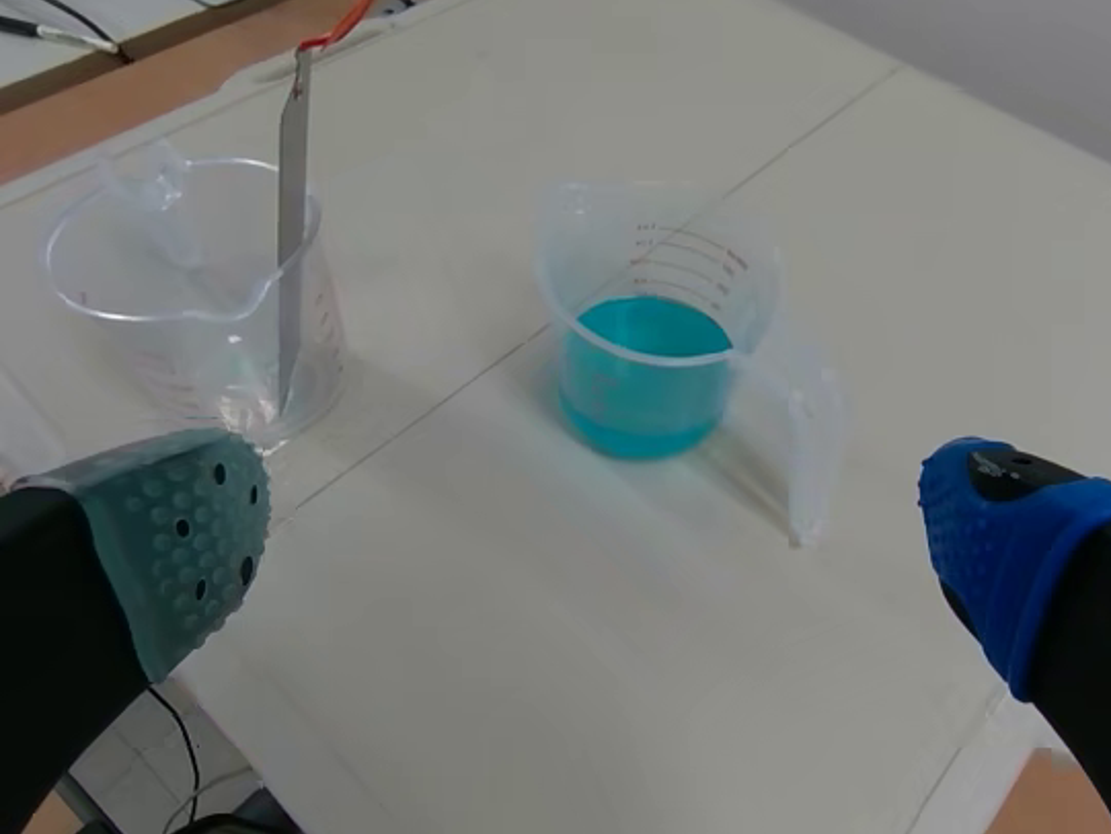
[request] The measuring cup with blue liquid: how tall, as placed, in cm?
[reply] Roughly 8.3 centimetres.
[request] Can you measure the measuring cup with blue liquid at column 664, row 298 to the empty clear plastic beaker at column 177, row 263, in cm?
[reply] Roughly 20.3 centimetres.
